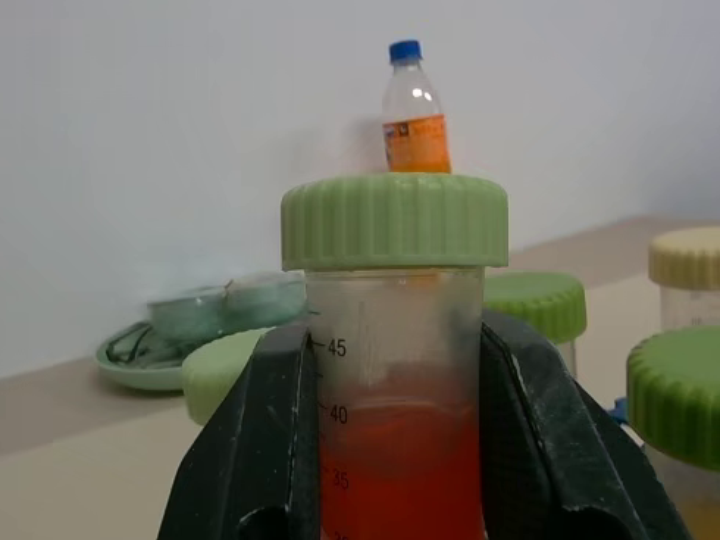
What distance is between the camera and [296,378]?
0.077 m

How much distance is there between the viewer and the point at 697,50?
0.853 metres

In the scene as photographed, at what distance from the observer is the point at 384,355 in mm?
84

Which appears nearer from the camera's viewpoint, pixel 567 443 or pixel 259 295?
pixel 567 443

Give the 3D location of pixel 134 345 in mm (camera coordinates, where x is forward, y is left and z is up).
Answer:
(519, 206, -69)

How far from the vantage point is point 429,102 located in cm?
58.2

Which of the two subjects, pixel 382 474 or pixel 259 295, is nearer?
pixel 382 474

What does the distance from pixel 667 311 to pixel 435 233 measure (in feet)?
0.455

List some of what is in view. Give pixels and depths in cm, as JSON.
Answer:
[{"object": "green cap", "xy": [394, 225], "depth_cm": 7.8}]

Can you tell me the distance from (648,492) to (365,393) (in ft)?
0.125

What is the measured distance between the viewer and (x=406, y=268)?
8.0 centimetres

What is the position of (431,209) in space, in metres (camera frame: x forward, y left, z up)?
(0.078, -0.010, 0.008)

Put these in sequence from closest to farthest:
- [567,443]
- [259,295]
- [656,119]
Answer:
[567,443] < [259,295] < [656,119]

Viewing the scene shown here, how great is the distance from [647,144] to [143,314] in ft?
2.370

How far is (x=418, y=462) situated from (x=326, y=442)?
14mm

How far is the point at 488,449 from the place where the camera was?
3.30 inches

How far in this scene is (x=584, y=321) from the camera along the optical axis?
0.154 metres

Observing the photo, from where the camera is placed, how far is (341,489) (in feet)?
0.290
